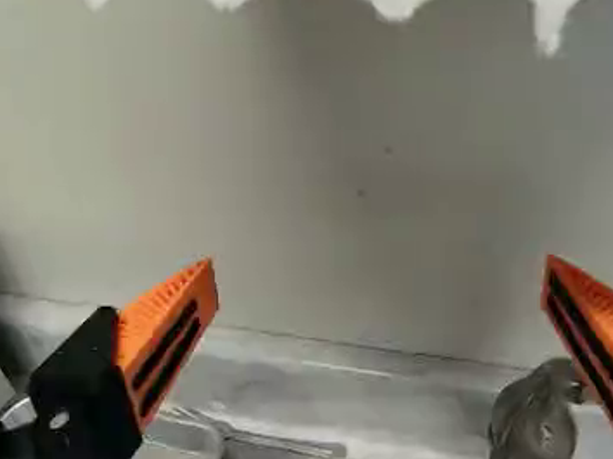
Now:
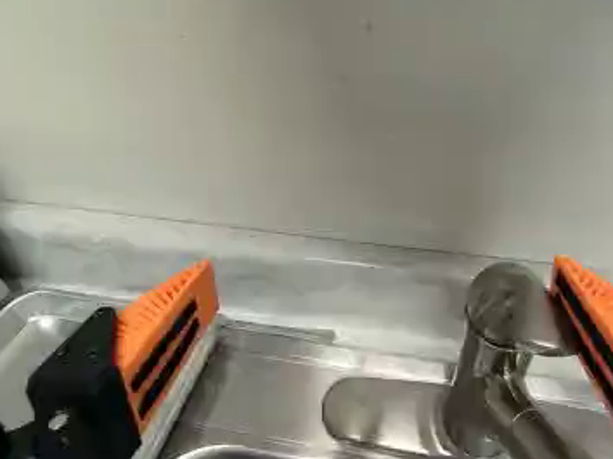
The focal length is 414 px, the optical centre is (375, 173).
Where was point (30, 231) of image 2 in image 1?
[42, 328]
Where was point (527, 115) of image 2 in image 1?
[540, 230]
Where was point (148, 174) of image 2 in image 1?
[167, 275]
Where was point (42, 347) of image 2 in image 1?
hidden
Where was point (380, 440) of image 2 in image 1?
out of view
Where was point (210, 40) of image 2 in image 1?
[241, 157]
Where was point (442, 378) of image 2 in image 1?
out of view
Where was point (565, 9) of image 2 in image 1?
[570, 139]
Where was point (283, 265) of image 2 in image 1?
[295, 372]
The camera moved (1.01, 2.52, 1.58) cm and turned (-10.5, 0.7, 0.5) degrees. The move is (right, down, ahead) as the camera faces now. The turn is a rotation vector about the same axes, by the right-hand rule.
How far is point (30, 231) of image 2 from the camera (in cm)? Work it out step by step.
Match in image 1: (42, 328)
Lens distortion: small
Corrected for the turn = (42, 328) rotated by (10.5, -0.7, -0.5) degrees = (52, 250)
Disparity in x = 52 - 30 = 22 px
Pixels from centre = 52 - 375 = -323 px
Depth = (focal length * move right - pixels from centre * move ahead) / disparity = (414 * 1.01 - (-323) * 1.58) / 22 = (418.14 - (-510.34)) / 22 = 928.48 / 22 = 42.2 cm
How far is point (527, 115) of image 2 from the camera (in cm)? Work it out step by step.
Match in image 1: (540, 230)
Lens distortion: small
Corrected for the turn = (540, 230) rotated by (10.5, -0.7, -0.5) degrees = (533, 152)
Disparity in y = 152 - 115 = 37 px
Pixels from centre = 152 - 173 = -21 px
Depth = (focal length * move down - pixels from centre * move ahead) / disparity = (414 * 2.52 - (-21) * 1.58) / 37 = (1043.28 - (-33.18)) / 37 = 1076.46 / 37 = 29.1 cm
